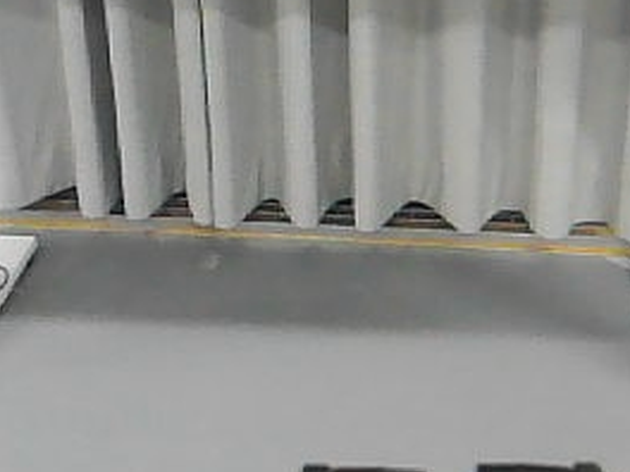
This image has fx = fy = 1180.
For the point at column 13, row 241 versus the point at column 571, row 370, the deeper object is the point at column 13, row 241.
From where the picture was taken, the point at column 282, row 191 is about seven feet away.
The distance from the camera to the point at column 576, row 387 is six feet.
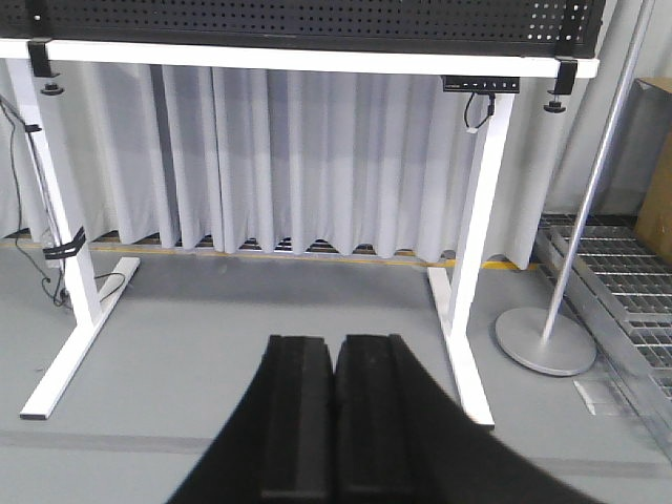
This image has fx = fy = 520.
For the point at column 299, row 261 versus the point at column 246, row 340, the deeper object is the point at column 299, row 261.
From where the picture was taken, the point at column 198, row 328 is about five feet away.
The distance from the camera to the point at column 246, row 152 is six feet.
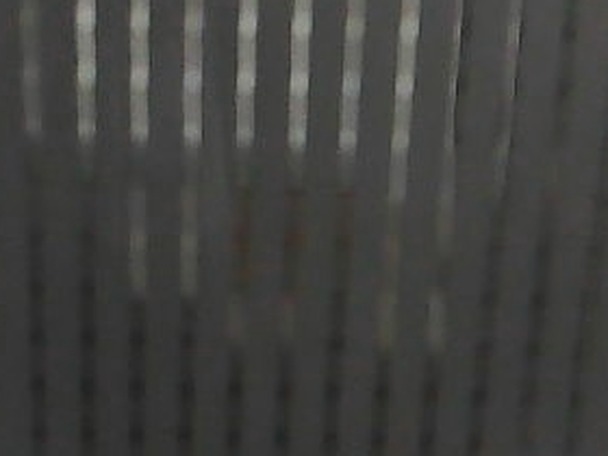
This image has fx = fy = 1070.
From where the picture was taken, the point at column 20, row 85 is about one foot away.
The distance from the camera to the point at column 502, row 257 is one foot.
